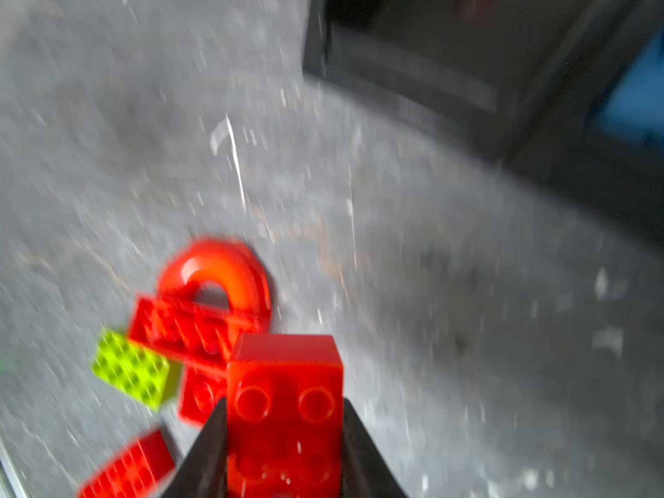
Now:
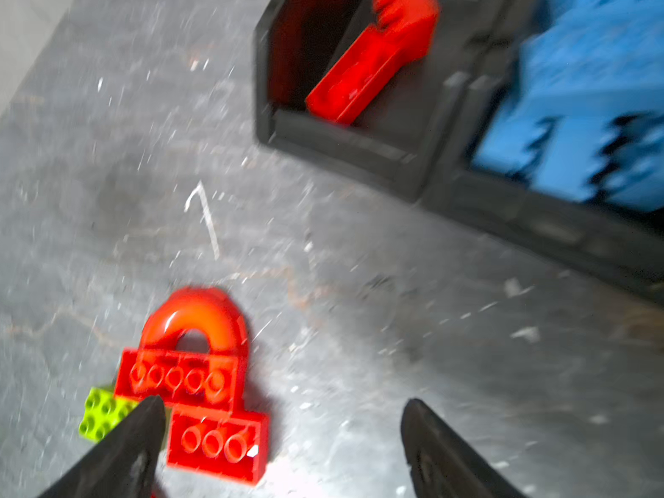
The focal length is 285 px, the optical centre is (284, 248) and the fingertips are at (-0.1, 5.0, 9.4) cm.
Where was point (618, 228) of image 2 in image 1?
out of view
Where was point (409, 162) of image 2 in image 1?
[503, 111]
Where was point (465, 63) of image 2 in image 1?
out of view
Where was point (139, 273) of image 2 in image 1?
[157, 215]
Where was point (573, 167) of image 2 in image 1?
out of view
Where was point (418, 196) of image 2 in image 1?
[505, 155]
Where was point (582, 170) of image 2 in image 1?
out of view
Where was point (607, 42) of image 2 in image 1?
out of view
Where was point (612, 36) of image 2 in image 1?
out of view
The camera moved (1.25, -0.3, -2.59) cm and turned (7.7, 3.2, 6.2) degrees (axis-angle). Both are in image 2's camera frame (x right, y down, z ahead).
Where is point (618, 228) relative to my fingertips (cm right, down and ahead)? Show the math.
In image 1: out of view, so can't triangulate
Estimated depth ~ 12.5 cm
Right of the camera ~ 14.8 cm
Down from the camera ~ -0.8 cm
Offset = (right, down, depth) - fingertips = (14.8, -0.8, 12.5) - (-0.1, 5.0, 9.4) = (14.9, -5.8, 3.1) cm
Is that point where the fingertips would close? no
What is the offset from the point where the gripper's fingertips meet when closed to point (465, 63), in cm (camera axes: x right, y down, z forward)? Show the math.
In image 1: out of view, so can't triangulate
Estimated depth ~ 12.5 cm
Right of the camera ~ 8.0 cm
Down from the camera ~ -7.6 cm
Offset = (right, down, depth) - fingertips = (8.0, -7.6, 12.5) - (-0.1, 5.0, 9.4) = (8.1, -12.6, 3.1) cm
Is that point where the fingertips would close? no
